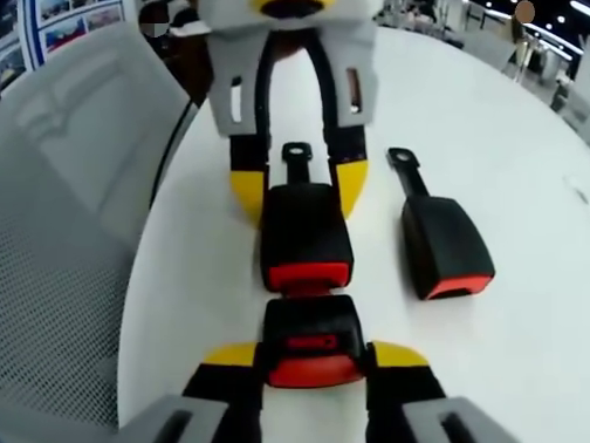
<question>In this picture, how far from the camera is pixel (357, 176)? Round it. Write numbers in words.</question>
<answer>fifteen centimetres</answer>
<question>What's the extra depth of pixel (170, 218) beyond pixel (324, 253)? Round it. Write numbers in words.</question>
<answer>six centimetres</answer>
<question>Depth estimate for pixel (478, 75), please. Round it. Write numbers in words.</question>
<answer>fifty-four centimetres</answer>
